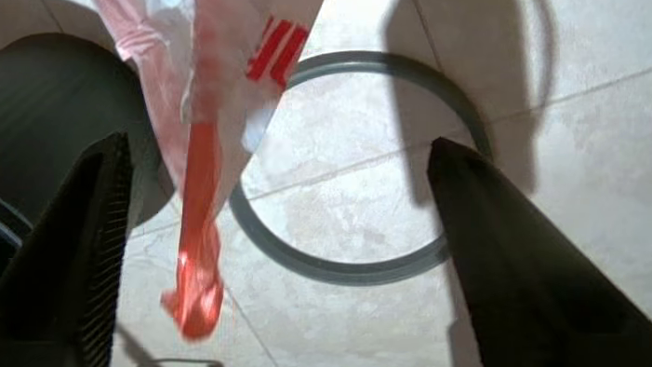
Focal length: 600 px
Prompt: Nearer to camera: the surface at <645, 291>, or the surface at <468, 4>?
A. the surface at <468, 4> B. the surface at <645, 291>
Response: A

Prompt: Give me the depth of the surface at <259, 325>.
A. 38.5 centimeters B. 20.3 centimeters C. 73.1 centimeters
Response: C

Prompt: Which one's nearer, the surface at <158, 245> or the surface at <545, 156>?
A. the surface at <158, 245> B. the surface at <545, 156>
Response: B

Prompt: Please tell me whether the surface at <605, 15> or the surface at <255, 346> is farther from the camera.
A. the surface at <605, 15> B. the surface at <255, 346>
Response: B

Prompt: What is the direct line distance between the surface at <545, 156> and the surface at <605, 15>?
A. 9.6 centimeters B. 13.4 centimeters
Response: B

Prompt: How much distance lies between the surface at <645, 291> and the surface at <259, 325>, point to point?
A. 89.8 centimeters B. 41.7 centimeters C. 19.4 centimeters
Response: B

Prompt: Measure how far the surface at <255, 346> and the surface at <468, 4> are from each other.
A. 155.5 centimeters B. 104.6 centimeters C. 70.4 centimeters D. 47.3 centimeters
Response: D

